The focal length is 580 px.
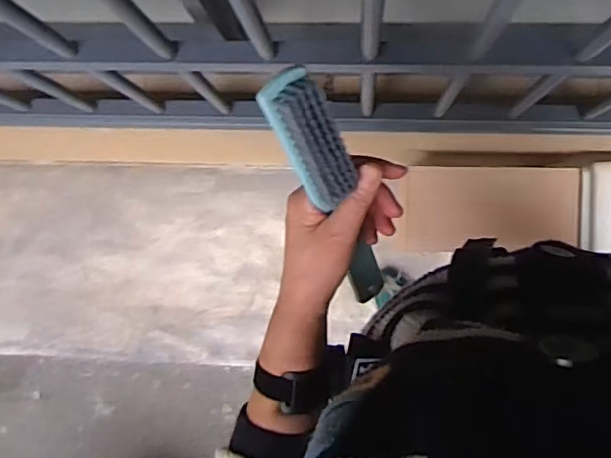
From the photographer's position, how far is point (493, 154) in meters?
1.161

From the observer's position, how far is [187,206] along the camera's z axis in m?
1.488

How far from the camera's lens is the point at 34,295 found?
1556 millimetres

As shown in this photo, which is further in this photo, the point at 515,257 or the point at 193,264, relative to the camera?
the point at 193,264

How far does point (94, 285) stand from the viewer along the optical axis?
1.495 m

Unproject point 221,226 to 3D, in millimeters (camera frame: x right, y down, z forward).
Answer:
(-222, -6, 1537)

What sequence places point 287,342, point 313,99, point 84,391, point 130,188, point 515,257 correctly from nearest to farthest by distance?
point 313,99
point 287,342
point 515,257
point 130,188
point 84,391

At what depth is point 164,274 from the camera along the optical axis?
1495 mm

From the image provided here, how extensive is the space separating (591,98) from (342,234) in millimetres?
607

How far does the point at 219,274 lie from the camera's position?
1552mm

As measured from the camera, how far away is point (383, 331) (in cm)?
47.2

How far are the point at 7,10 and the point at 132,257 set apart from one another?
3.378 feet

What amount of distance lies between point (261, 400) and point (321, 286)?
0.358 feet

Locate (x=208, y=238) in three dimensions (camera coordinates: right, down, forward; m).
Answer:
(-0.254, 0.025, 1.526)

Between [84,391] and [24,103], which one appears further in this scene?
[84,391]

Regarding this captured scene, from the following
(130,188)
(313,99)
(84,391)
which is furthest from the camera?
(84,391)

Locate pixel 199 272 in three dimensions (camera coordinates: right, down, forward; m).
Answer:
(-0.277, 0.114, 1.526)

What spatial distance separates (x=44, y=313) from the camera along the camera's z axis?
1545 millimetres

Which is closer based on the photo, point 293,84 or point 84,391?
point 293,84

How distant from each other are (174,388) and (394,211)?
143.1 cm

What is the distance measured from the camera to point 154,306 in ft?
4.979

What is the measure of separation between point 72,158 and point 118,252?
0.270 meters

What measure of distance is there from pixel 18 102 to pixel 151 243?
2.050ft
